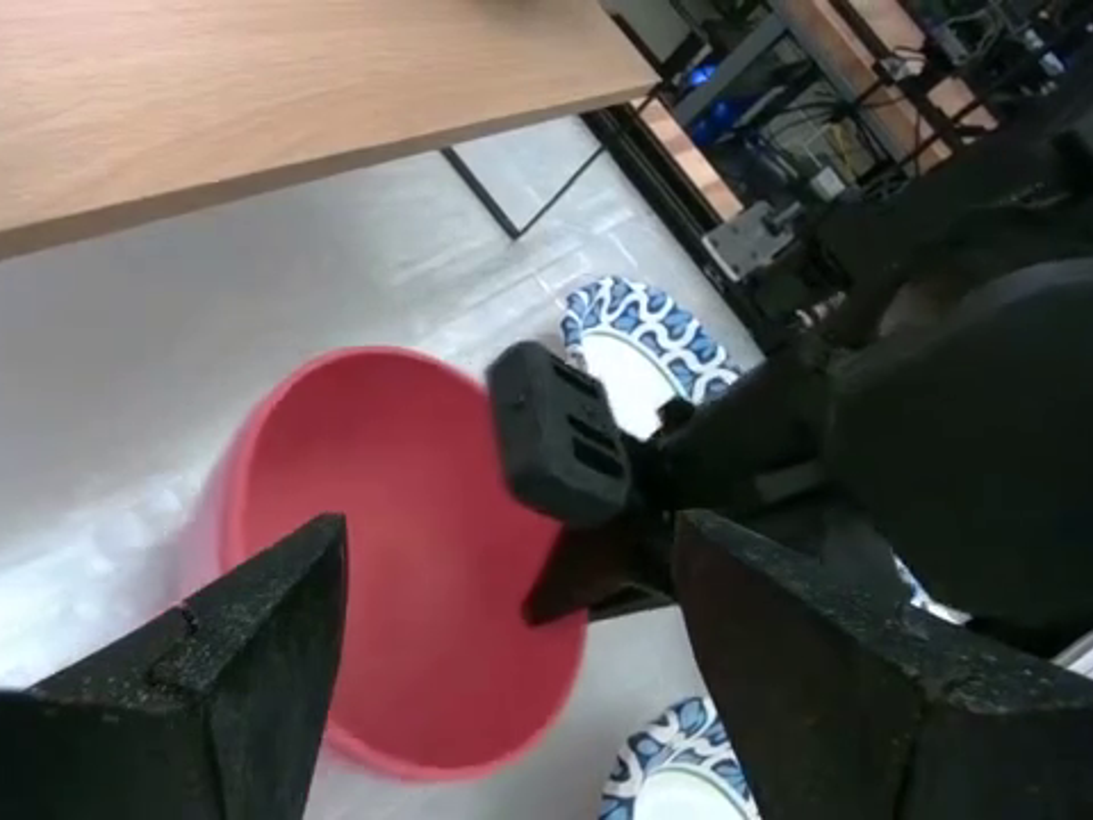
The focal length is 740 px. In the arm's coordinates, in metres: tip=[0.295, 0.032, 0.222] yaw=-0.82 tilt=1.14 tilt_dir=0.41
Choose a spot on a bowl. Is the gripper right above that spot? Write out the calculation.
Bowl: pixel (390, 568)
Going straight down, the gripper lands at: (96, 801)
Error right in the image ≈ 0.080 m
Error up in the image ≈ 0.091 m
Image right, in the arm's axes = (cos(yaw), sin(yaw)) = (cos(-0.82), sin(-0.82)) = (0.682, -0.731)
Image up, in the arm's axes = (-sin(yaw), cos(yaw)) = (0.731, 0.682)
Move = error right × image right + error up × image up = 0.080 × (0.682, -0.731) + 0.091 × (0.731, 0.682) = (0.121, 0.004) m
New position = tip + move = (0.295, 0.032) + (0.121, 0.004) = (0.416, 0.036) m
Distance to move = √(0.121² + 0.004²) = 0.121 m
Lined up (within 0.02 m)? 0.121 ≥ 0.02, so no
